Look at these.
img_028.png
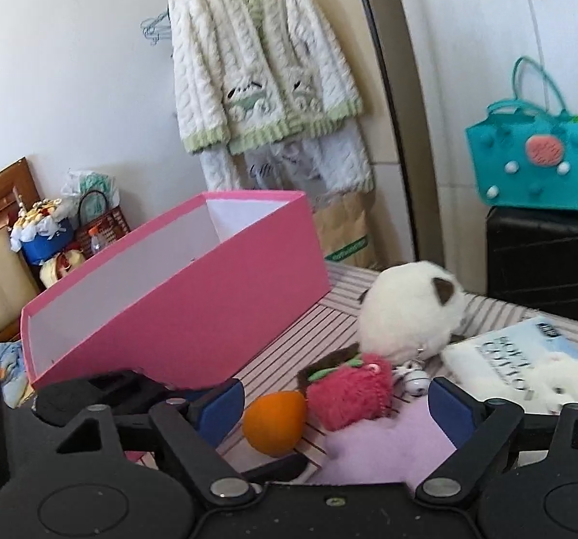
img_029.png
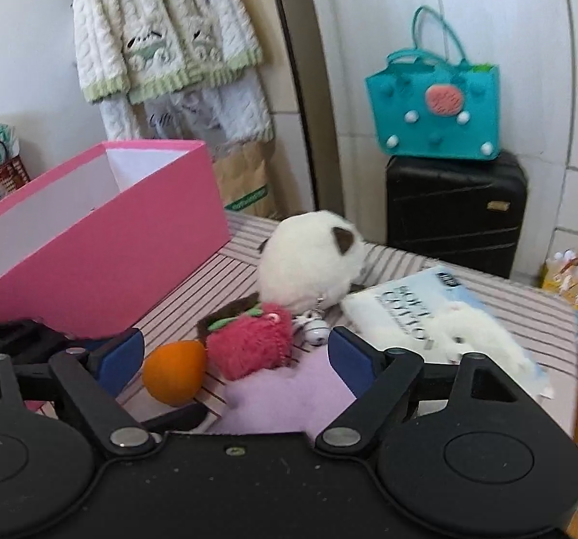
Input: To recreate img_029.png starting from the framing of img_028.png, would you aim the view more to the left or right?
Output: right
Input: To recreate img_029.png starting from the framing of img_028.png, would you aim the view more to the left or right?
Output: right
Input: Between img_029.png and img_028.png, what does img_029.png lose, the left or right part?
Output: left
